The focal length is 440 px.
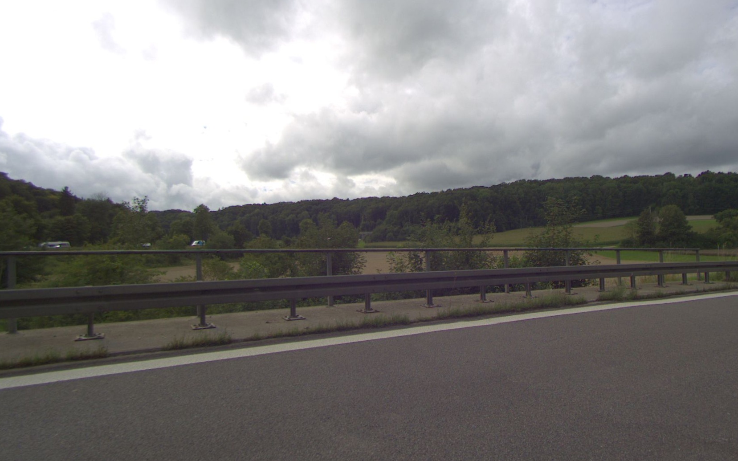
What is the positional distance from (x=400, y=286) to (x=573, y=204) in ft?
32.9

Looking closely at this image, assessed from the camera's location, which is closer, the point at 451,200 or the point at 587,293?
the point at 587,293

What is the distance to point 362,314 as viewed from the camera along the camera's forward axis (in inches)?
273

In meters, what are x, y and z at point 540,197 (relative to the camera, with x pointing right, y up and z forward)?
(6.15, 1.12, 15.67)

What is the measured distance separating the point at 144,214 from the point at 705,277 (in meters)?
32.5

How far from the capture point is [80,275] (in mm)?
31018

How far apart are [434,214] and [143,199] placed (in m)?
24.5

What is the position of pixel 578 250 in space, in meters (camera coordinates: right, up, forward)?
(6.69, -0.60, 13.93)

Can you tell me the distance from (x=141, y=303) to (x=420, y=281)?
14.1ft

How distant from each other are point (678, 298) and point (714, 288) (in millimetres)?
2520

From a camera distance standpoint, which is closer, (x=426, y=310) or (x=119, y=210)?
(x=426, y=310)

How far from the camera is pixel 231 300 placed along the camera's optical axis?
6074 millimetres

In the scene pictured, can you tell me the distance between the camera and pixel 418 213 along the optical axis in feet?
49.9

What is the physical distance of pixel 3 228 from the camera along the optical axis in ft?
181

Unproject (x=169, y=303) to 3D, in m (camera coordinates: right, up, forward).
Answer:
(-2.53, -0.89, 5.60)

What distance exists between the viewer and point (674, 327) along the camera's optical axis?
650 cm

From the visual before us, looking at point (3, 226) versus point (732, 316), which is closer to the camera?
point (732, 316)

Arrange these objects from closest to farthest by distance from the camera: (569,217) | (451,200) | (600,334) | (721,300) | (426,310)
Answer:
(600,334)
(426,310)
(721,300)
(569,217)
(451,200)

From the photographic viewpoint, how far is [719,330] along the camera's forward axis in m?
6.41

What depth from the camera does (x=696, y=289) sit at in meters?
11.2

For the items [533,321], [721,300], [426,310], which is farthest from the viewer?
[721,300]

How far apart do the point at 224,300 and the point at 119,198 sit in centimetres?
3003

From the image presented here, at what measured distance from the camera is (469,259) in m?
15.3
